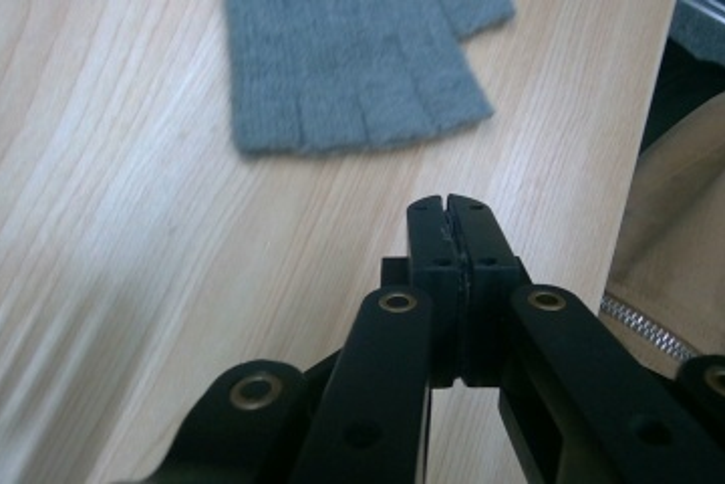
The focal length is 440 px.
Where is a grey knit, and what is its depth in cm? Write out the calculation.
Location: (353, 79)
Opposite edges: (232, 76), (472, 76)
Size in pixels = 472 − 232 = 240 px
Physical size ≈ 8.7 cm
Depth = focal length × physical size ÷ size in pixels = 440 × 8.7 ÷ 240 = 15.9 cm
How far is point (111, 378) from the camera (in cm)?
13.4
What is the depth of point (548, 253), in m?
0.166
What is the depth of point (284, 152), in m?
0.155
